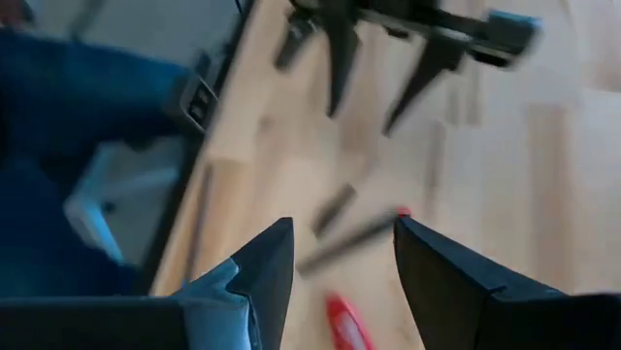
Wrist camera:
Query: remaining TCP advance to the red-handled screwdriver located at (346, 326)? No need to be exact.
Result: 9 centimeters
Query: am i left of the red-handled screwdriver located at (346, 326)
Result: yes
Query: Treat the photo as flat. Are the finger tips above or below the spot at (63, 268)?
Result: above
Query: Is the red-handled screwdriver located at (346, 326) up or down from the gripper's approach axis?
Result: down
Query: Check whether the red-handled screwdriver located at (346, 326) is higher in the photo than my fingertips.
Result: no
